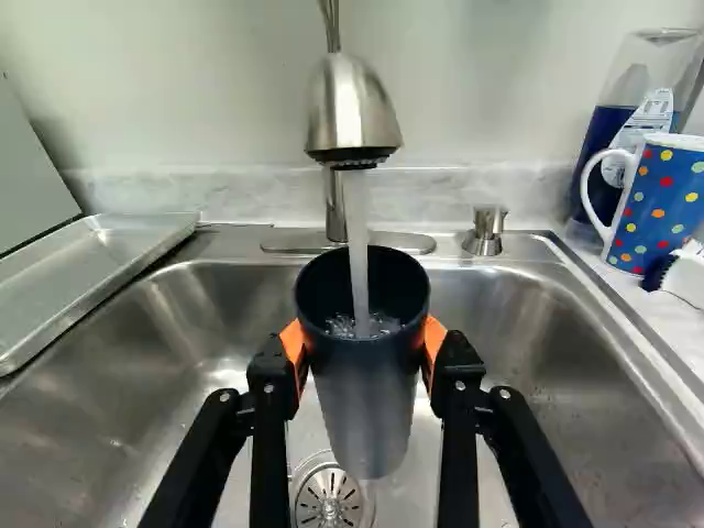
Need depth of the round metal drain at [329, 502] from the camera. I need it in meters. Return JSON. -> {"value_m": 0.324}
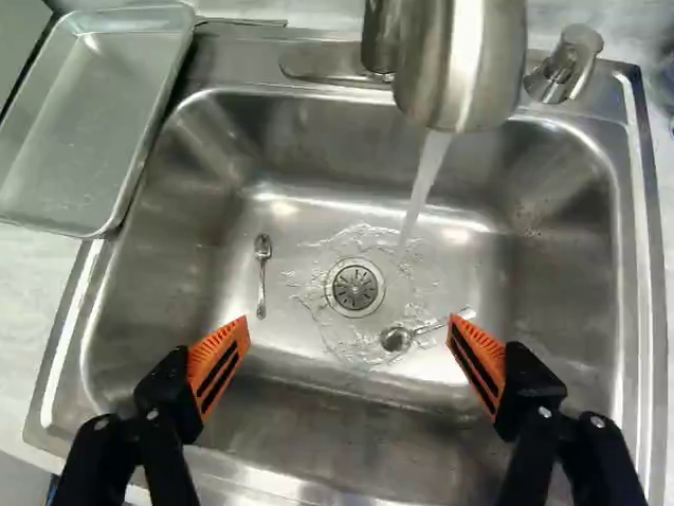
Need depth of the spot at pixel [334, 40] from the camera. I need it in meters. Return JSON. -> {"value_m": 0.324}
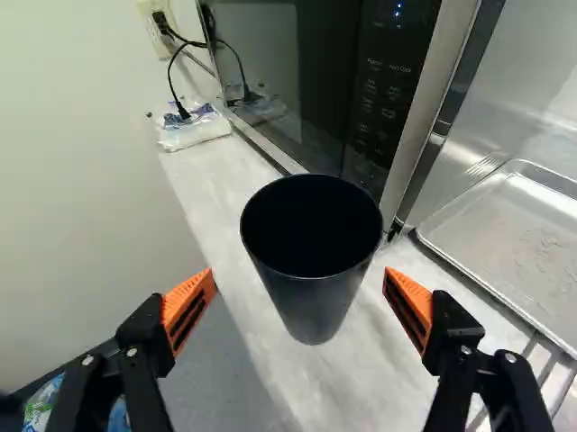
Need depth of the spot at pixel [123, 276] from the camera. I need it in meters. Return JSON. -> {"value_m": 0.774}
